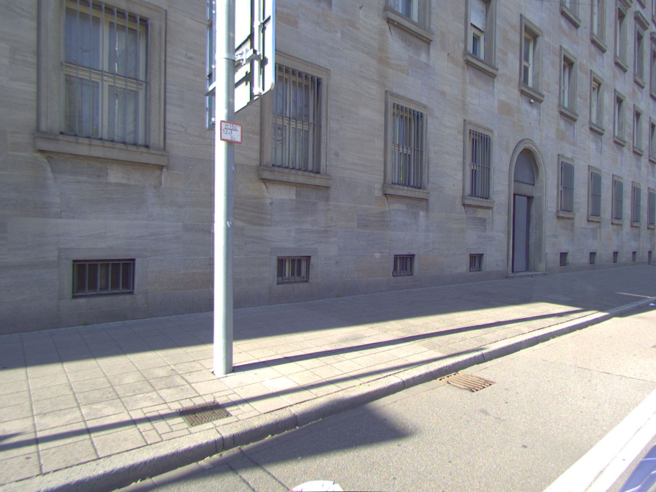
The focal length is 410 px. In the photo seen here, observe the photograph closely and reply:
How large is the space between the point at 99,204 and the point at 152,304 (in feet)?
5.39

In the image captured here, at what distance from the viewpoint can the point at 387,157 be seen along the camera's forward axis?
31.9ft

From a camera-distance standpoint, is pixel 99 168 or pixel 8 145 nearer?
pixel 8 145

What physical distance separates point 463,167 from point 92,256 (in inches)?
380

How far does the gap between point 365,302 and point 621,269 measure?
16.0 meters

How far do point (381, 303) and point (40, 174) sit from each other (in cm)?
594

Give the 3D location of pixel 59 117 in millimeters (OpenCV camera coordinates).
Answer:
(-3774, -1737, 5852)

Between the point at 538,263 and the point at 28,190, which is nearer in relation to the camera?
the point at 28,190

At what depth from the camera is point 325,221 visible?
28.5 feet

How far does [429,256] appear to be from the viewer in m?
10.8

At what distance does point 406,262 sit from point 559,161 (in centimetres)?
982

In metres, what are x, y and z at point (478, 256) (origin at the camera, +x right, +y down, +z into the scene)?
(4.77, 0.31, 12.70)

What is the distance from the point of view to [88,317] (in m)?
5.98

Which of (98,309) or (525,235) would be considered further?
(525,235)

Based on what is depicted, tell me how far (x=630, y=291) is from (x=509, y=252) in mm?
3509

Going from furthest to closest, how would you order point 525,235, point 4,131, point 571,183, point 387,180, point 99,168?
point 571,183 > point 525,235 > point 387,180 > point 99,168 > point 4,131

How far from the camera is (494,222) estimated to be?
12873mm

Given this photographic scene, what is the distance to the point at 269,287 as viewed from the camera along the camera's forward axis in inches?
309

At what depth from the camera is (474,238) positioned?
1220 cm

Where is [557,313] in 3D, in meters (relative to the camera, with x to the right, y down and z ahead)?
(4.53, 1.27, 7.87)

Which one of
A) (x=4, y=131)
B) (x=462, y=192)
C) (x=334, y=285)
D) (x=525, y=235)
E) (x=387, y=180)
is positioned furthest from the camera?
(x=525, y=235)

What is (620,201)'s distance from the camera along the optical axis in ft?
66.7

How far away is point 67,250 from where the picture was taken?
584 cm
